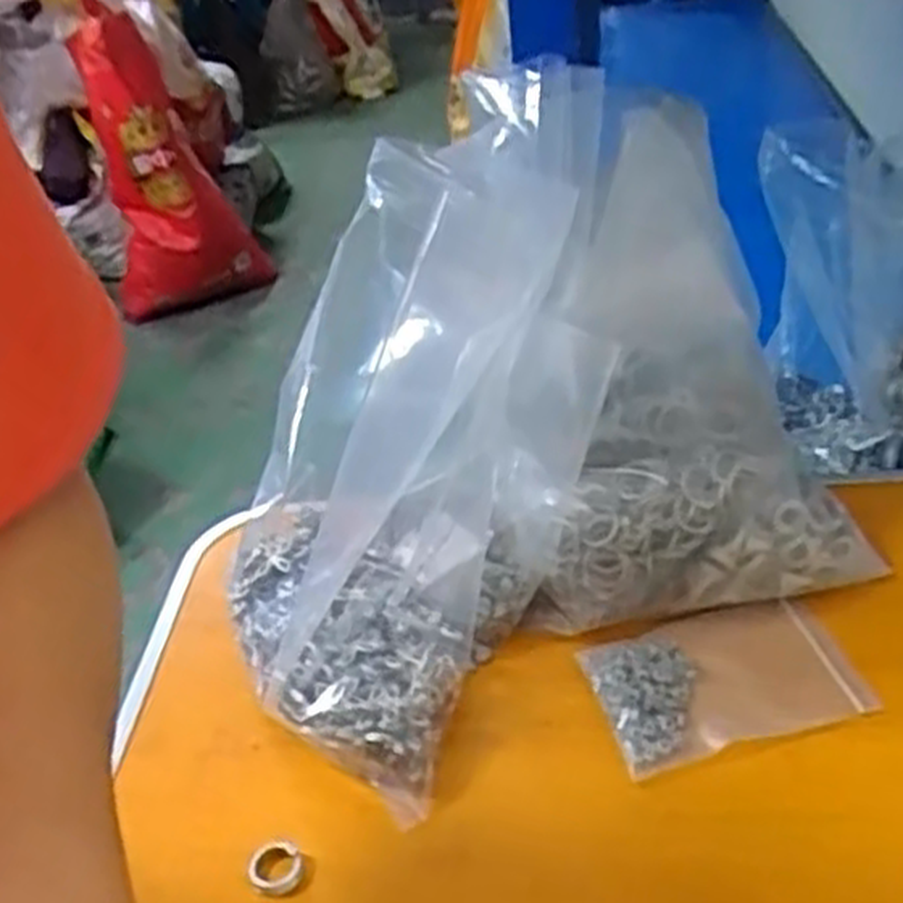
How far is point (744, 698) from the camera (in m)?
0.51
